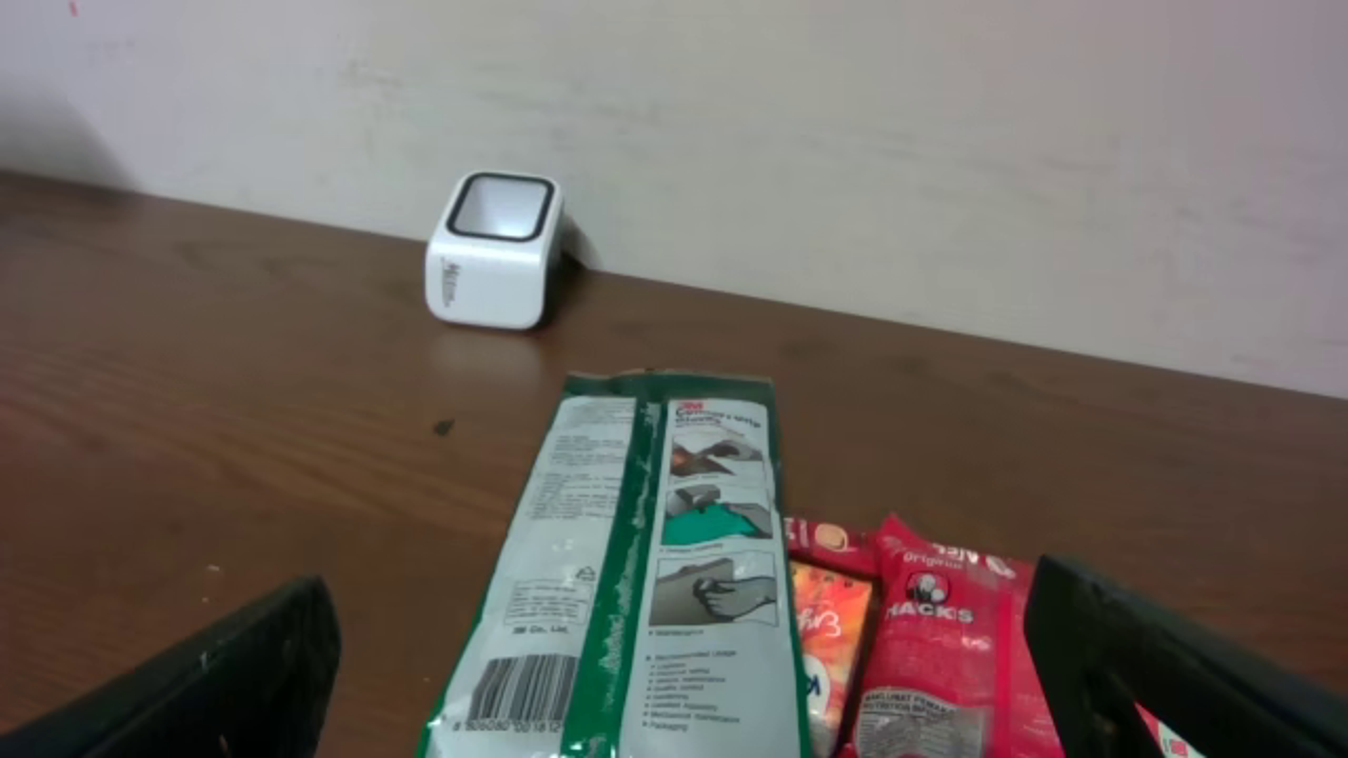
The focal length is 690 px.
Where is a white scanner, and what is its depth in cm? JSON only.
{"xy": [493, 245], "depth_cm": 49.7}
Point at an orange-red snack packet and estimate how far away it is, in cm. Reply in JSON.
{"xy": [830, 592], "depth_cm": 28.7}
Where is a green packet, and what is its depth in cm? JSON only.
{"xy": [628, 662], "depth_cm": 25.4}
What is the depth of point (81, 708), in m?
0.062
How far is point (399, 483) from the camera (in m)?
0.361
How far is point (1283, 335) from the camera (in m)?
0.555
